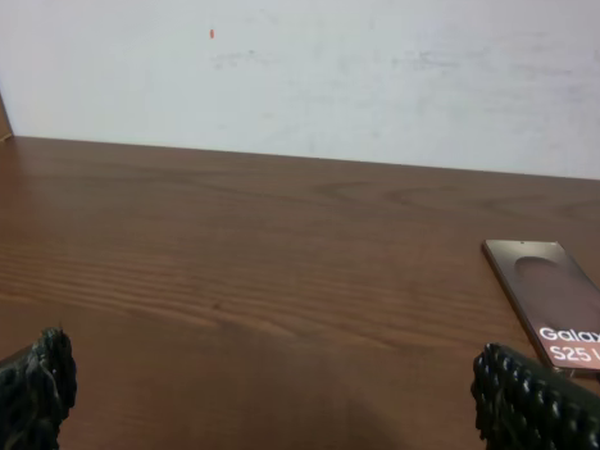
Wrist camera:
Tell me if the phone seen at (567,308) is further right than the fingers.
Yes
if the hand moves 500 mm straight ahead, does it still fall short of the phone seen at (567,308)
No
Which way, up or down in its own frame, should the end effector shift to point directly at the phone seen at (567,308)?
Down
